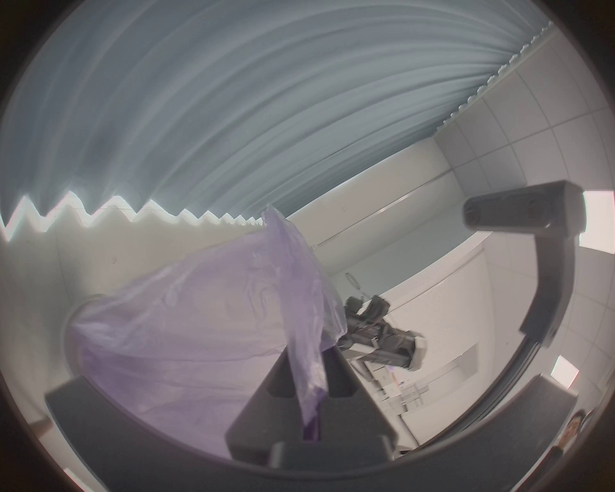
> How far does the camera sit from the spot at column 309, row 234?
Approximately 219.9 cm.
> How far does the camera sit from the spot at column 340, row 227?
Approximately 216.3 cm.
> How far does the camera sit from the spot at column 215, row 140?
Approximately 57.3 cm.
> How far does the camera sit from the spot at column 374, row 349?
Approximately 41.0 cm.
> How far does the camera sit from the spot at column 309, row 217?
Approximately 212.7 cm.
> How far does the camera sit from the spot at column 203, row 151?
Approximately 58.8 cm.
